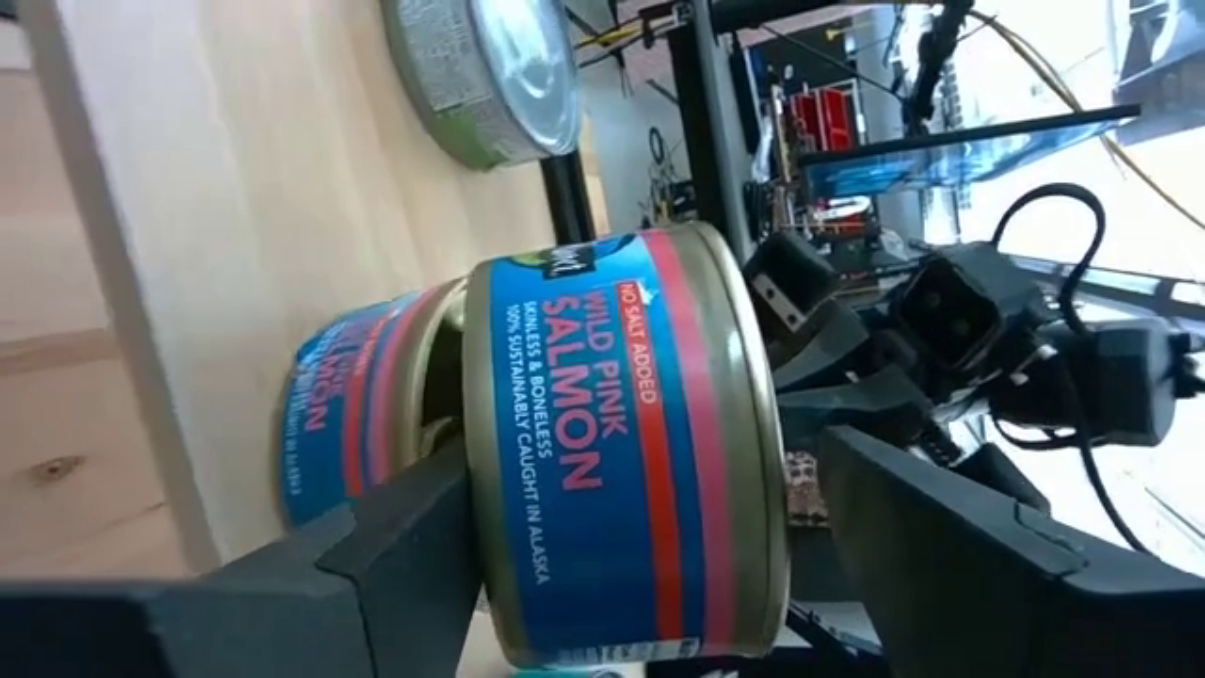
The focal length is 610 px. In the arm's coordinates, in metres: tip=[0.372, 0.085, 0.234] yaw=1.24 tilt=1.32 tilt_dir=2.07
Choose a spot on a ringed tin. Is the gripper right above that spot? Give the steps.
Ringed tin: at (626, 439)
Spot straight below the gripper: (282, 489)
Offset right in the image ≈ -0.023 m (measured in the arm's xy plane; from this camera angle, the point appears right of the landing spot)
Offset up in the image ≈ -0.005 m (measured in the arm's xy plane; from this camera angle, the point appears above the landing spot)
Image right, in the arm's axes = (cos(yaw), sin(yaw)) = (cos(1.24), sin(1.24)) = (0.325, 0.946)
Image up, in the arm's axes = (-sin(yaw), cos(yaw)) = (-0.946, 0.325)
Move = offset right × image right + offset up × image up = -0.023 × (0.325, 0.946) + (-0.005) × (-0.946, 0.325) = (-0.003, -0.023) m
New position = tip + move = (0.372, 0.085) + (-0.003, -0.023) = (0.369, 0.062) m
Distance to move = √((-0.003)² + (-0.023)²) = 0.023 m
Lined up (within 0.02 m)? 0.023 ≥ 0.02, so no
